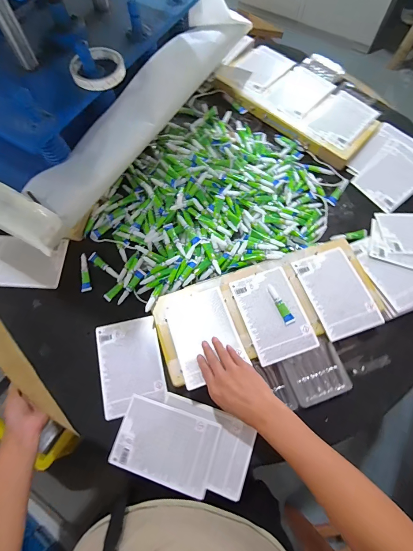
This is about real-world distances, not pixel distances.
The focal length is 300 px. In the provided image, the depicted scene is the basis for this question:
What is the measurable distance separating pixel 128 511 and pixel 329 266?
21.41 inches

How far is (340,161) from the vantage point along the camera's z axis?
2.373 ft

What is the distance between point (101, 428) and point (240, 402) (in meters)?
0.59

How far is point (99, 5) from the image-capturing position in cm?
58.4

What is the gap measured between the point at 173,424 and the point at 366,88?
97.9cm

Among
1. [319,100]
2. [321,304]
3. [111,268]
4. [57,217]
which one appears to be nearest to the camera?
[57,217]

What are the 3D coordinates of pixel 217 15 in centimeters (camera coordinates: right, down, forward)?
(2.4, -56.3, 64.7)

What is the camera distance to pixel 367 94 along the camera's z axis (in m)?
0.82

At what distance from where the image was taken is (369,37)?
198.0 cm

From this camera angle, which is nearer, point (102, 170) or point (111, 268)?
point (102, 170)

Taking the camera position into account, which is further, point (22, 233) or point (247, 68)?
point (247, 68)

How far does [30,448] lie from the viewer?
0.47 metres

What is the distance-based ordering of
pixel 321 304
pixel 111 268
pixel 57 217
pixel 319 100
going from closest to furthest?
pixel 57 217
pixel 321 304
pixel 111 268
pixel 319 100

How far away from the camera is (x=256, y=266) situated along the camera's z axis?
60.6 centimetres

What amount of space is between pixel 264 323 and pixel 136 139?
429 millimetres

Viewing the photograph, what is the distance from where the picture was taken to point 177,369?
1.722ft

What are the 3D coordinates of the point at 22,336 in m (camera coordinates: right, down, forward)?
(-0.365, 0.120, 0.592)

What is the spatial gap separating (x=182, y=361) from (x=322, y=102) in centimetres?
73.2

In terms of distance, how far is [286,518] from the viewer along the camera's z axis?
1.06m

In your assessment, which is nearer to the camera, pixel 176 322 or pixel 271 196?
pixel 176 322

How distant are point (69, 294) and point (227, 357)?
35.7cm

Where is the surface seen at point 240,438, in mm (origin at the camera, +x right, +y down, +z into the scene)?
(58, 277, 507)

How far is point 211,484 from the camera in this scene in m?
0.49
